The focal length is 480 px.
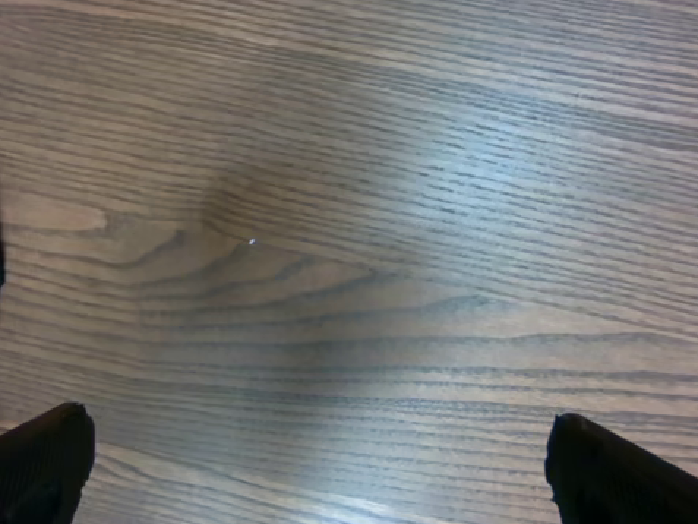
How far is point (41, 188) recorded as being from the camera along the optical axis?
0.224m

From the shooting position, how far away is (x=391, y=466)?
244mm

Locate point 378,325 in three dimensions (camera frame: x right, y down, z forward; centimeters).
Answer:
(1.4, 3.1, 23.2)

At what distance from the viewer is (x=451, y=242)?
0.738ft

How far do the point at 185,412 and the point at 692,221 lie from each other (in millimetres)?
260

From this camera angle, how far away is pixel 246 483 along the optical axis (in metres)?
0.247

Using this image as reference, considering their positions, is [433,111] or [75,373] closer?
[433,111]

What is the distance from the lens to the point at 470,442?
0.241 metres

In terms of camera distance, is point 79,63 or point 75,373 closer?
point 79,63

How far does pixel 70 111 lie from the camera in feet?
0.716

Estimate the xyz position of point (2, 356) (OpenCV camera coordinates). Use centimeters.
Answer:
(-18.2, 5.0, 23.8)

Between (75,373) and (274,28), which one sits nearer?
(274,28)

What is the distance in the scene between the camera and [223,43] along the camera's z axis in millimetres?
212

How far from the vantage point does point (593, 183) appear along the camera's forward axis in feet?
0.719

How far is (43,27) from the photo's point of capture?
0.212 metres

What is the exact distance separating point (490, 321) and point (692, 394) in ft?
0.340

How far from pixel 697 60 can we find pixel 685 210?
64 mm

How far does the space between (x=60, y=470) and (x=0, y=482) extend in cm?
1.6

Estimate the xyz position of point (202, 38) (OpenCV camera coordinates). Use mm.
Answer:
(-67, -101, 212)

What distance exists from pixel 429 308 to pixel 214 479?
0.476ft

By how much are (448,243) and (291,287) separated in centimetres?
7.7
